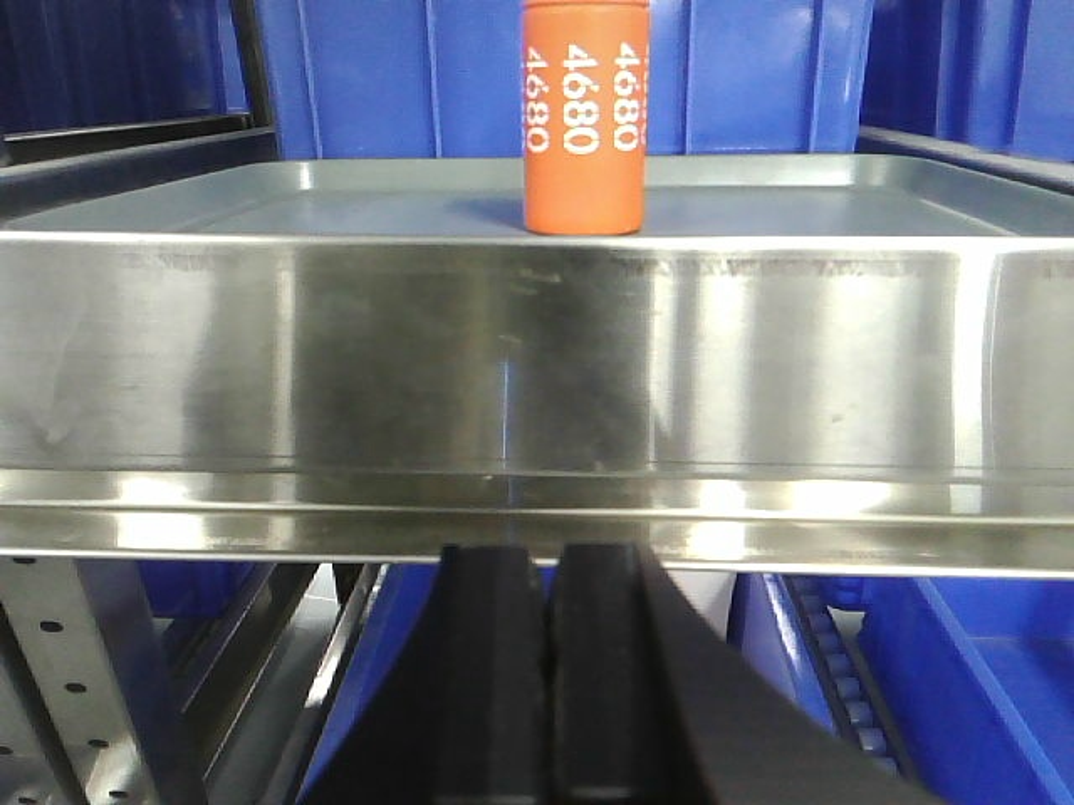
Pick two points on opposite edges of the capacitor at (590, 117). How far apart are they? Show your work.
Actual span ≈ 4.4 cm
Endpoints: (524, 117), (645, 117)
Span in the image = 645 − 524 = 121 px
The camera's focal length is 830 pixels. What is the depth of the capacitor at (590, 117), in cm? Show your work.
Distance = focal length × actual span ÷ span in the image = 830 × 4.4 ÷ 121 = 30.2 cm
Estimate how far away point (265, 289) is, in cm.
22.4
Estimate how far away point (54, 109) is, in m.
0.700
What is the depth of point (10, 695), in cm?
46.2
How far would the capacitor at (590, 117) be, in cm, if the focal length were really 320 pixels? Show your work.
Distance = focal length × actual span ÷ span in the image = 320 × 4.4 ÷ 121 = 11.6 cm
